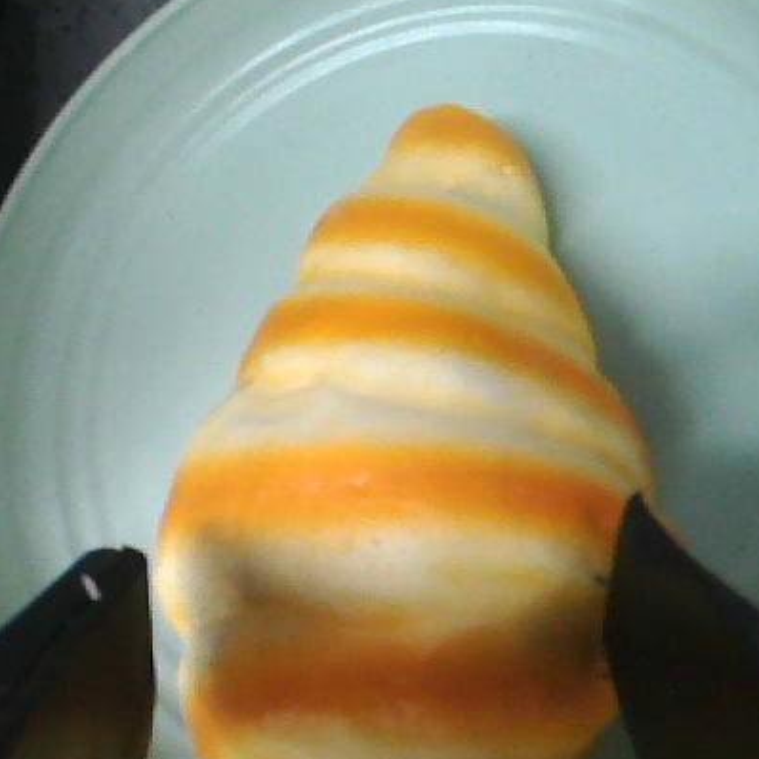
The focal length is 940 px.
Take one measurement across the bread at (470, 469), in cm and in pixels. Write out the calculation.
True size ≈ 7.0 cm
Opposite edges: (182, 469), (647, 469)
Size in the image = 647 − 182 = 465 px
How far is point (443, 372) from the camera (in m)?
0.136
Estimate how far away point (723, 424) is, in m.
0.170
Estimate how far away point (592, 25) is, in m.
0.196
